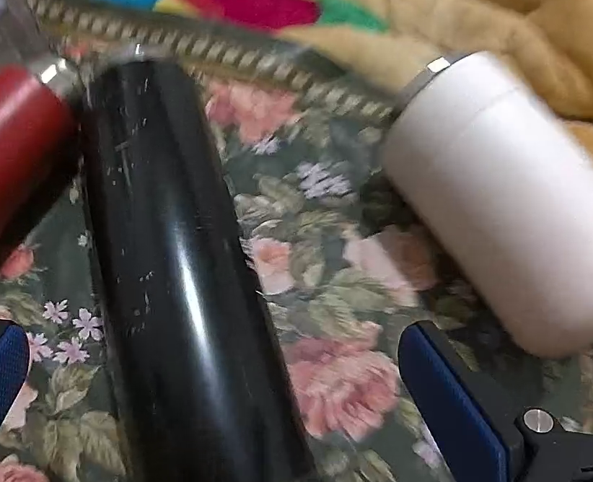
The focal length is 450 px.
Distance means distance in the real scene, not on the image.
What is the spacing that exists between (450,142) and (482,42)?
37.3cm

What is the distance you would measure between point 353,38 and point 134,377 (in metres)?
0.405

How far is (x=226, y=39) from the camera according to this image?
0.402 m

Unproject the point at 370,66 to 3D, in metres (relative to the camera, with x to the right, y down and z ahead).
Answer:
(0.080, -0.173, 0.426)

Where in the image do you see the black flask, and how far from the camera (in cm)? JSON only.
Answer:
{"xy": [186, 273], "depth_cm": 14.7}

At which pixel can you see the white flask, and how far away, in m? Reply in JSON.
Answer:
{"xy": [514, 195], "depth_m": 0.171}

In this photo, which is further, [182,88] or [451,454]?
[182,88]

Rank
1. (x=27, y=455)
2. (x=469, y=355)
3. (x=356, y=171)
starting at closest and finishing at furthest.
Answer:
(x=27, y=455) → (x=469, y=355) → (x=356, y=171)

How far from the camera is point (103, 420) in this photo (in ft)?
0.561

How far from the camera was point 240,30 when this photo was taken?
1.341 feet

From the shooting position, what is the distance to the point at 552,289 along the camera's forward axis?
0.164m

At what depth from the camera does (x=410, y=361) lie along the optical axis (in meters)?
0.113

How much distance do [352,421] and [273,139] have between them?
15.8cm

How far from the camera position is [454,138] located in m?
0.182

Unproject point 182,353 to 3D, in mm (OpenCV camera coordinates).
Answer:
(-35, 36, 136)

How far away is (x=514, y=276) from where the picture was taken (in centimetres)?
17.7

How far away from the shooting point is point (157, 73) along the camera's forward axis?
188mm

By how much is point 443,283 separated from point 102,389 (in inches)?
6.89

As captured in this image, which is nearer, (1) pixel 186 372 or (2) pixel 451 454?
(2) pixel 451 454
